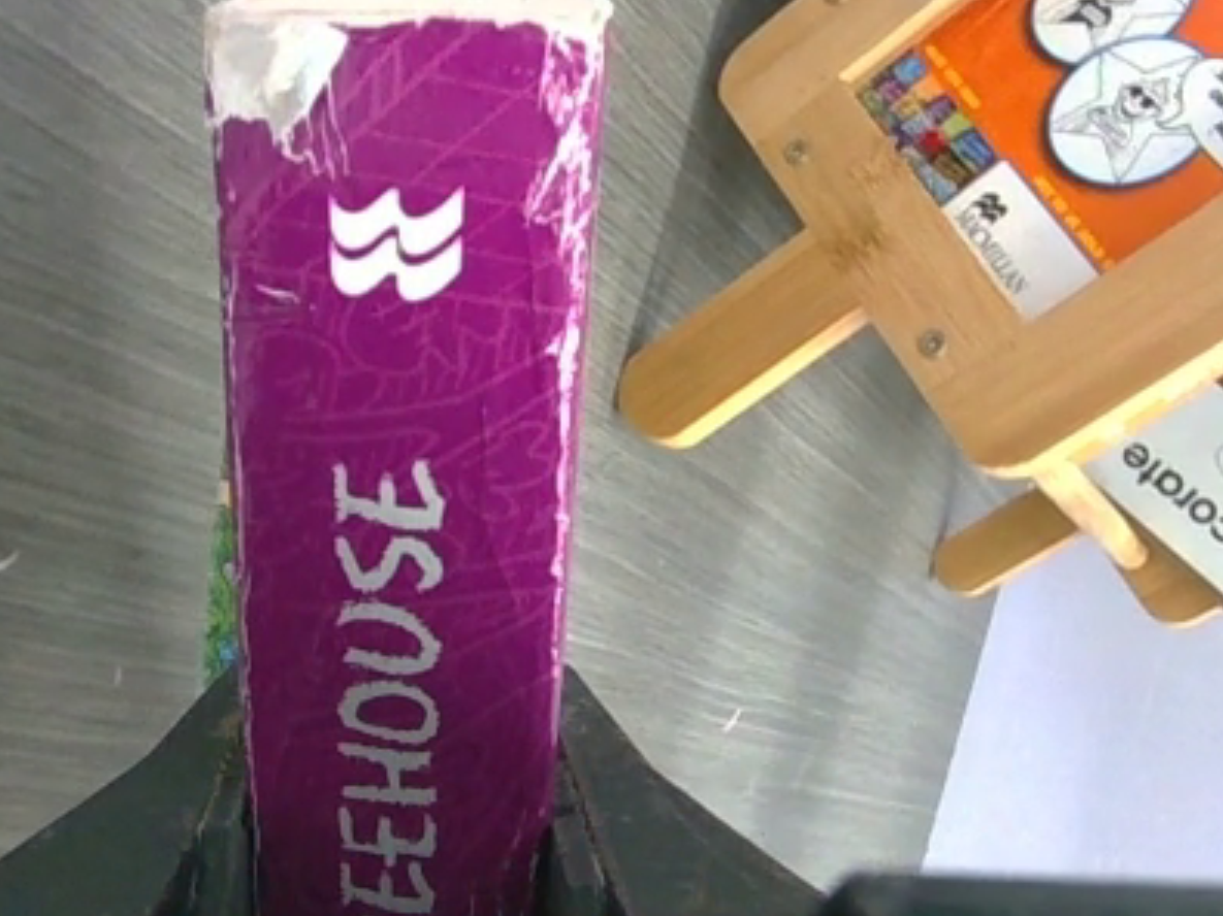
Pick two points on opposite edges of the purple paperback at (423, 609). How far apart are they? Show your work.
Real span ≈ 2.2 cm
Edge pixels: (240, 596), (561, 619)
Span in the image = √((561 - 240)² + (619 - 596)²) = 322 px
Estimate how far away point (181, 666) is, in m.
0.27
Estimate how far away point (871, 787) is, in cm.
65.7
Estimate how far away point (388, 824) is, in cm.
9.7
